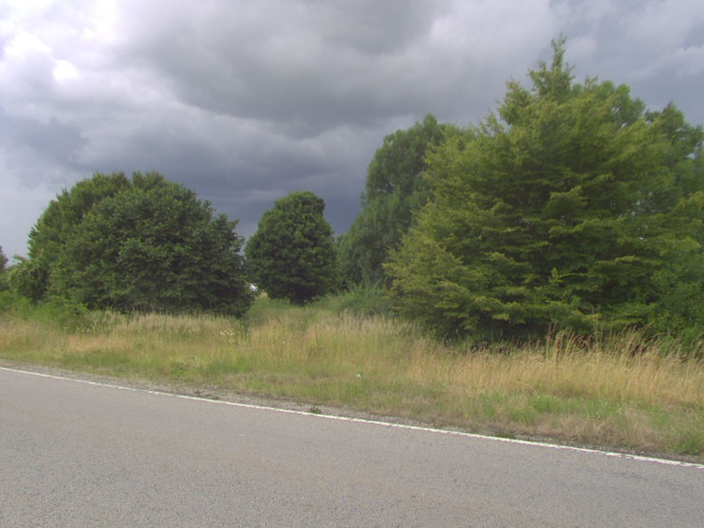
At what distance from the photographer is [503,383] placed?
27.5 ft

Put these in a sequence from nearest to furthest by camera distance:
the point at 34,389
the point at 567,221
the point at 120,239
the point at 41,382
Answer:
the point at 34,389
the point at 41,382
the point at 567,221
the point at 120,239

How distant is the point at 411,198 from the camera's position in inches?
955

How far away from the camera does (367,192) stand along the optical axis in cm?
2663

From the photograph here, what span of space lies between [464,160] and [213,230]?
15.5 meters

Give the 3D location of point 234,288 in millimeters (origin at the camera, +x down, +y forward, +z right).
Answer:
(1125, 26354, -5541)

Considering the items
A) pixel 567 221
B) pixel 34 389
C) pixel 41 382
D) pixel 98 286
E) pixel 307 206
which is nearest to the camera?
pixel 34 389

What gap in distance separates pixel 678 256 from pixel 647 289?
1009mm

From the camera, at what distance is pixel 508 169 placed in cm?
1281

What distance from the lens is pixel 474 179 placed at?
43.0 ft

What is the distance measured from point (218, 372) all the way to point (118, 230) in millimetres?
16269

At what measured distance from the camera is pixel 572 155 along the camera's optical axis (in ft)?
40.9

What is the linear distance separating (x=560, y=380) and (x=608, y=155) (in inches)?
253

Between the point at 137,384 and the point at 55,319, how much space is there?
638 inches

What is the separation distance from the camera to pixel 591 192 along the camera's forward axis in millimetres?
12755

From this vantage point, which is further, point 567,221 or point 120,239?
point 120,239

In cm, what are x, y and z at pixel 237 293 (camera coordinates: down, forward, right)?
(137, 2635, -539)

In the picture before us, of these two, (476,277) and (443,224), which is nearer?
(476,277)

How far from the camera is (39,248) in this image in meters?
30.9

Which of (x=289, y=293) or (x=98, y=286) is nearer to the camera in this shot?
(x=98, y=286)

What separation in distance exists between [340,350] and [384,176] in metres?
13.2

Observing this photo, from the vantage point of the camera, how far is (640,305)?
11.9 metres

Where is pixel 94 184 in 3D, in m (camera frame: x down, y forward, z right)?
(-4.78, 34.13, -15.82)
